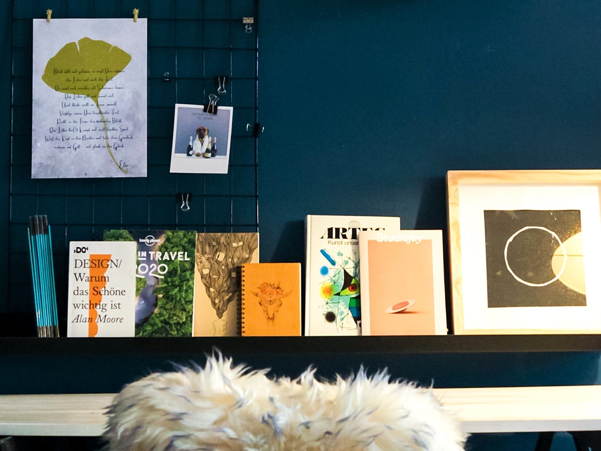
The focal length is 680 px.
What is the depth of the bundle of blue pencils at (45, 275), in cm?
177.3
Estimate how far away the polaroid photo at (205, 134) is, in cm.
191.1
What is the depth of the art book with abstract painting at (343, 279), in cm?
184.1
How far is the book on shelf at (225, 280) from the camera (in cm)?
183.1
